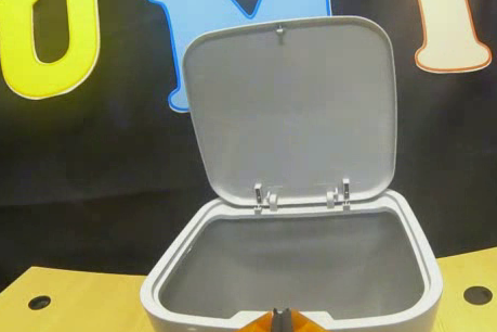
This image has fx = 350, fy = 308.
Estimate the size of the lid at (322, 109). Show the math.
Physical span ~ 20.3 cm
Edge pixels: (191, 119), (395, 104)
Span in pixels = sqrt((395 - 191)**2 + (119 - 104)**2) = 205 px
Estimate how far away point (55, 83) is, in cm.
53.1
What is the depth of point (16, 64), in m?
0.497
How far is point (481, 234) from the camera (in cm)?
70.3
